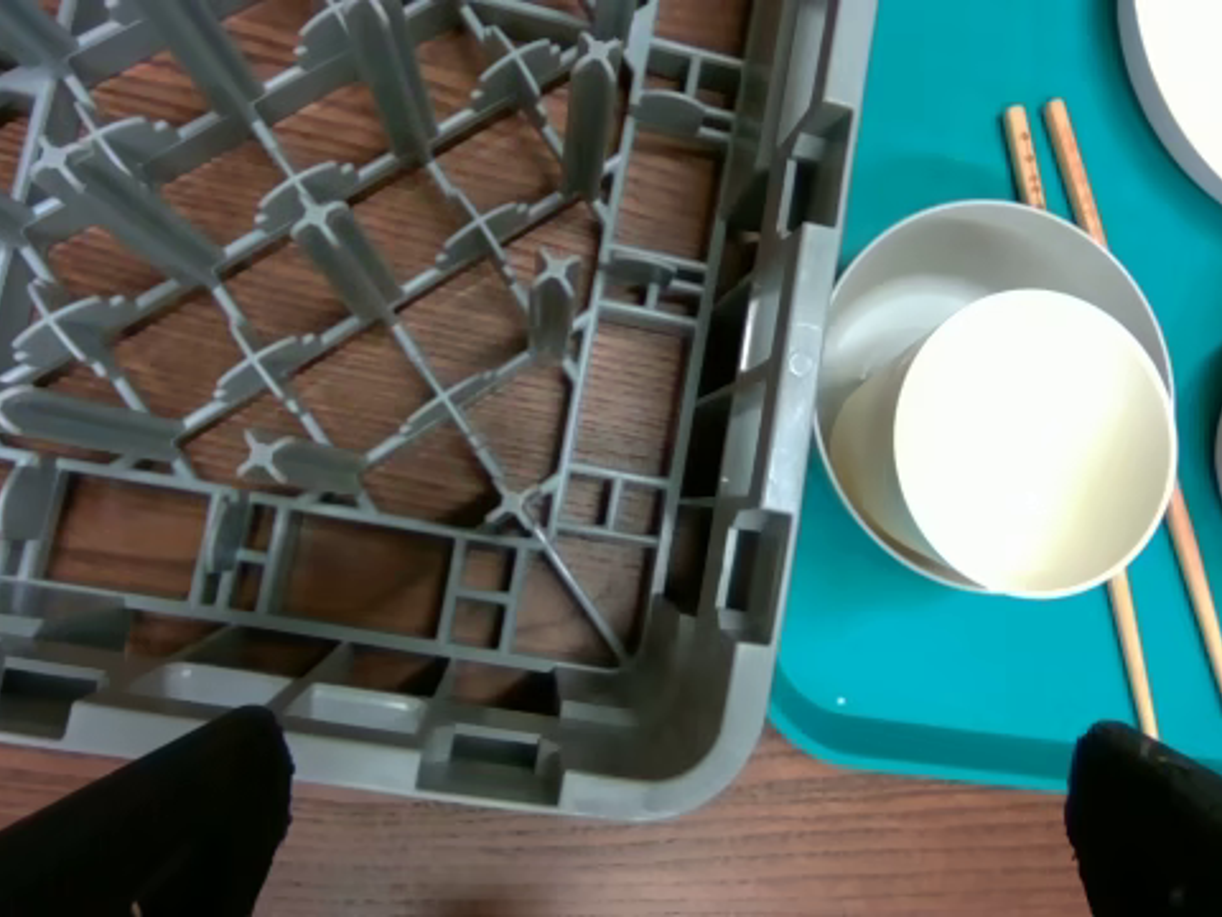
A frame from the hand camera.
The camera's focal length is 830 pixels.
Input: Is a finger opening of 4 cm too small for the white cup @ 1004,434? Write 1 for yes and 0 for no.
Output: 1
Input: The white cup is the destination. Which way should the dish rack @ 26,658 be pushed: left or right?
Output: right
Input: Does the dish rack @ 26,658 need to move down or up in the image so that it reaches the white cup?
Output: up
